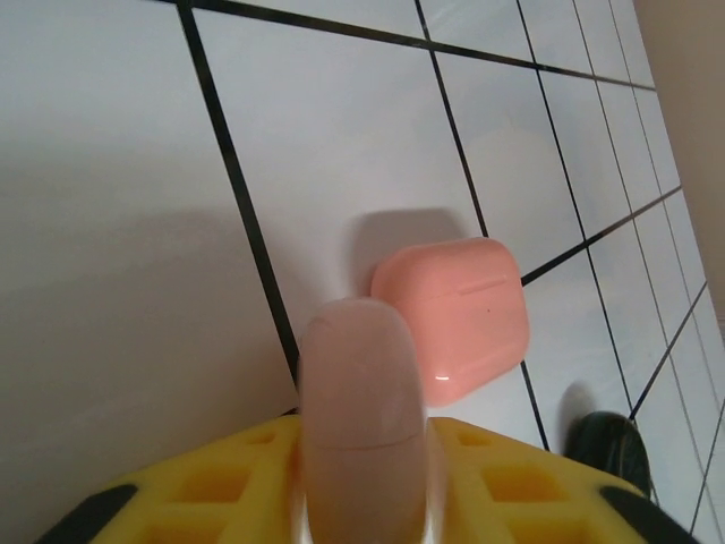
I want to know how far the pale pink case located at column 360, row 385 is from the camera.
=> 7.1 centimeters.
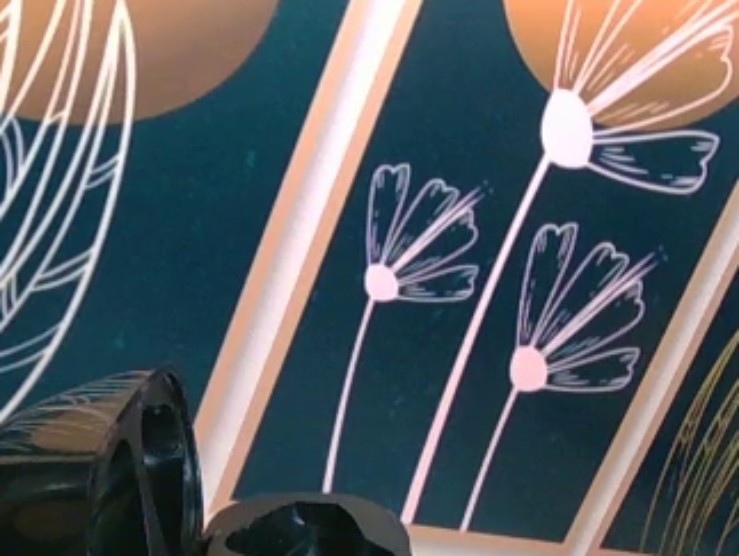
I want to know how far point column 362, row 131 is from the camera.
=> 54.2 centimeters.
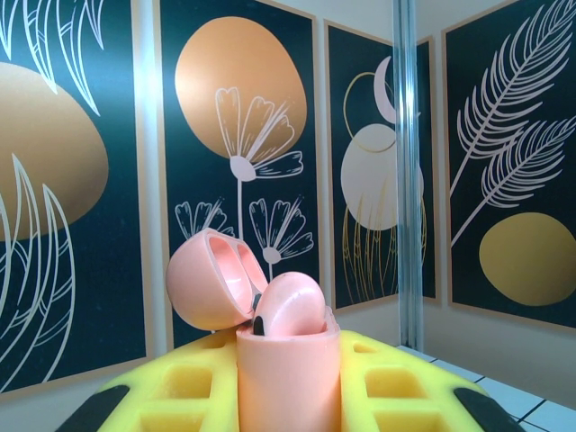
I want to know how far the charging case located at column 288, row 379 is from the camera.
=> 6.4 centimeters.
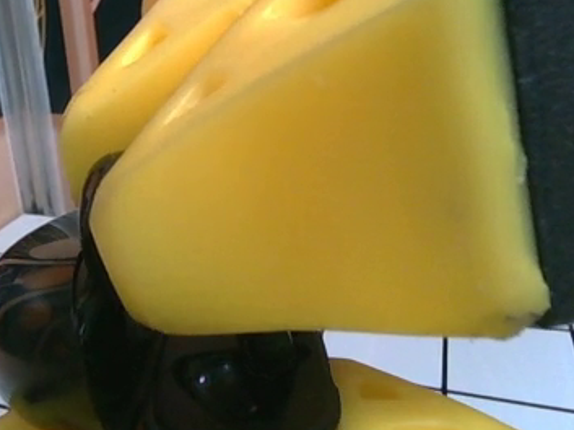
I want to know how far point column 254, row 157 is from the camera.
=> 5.1 centimeters.
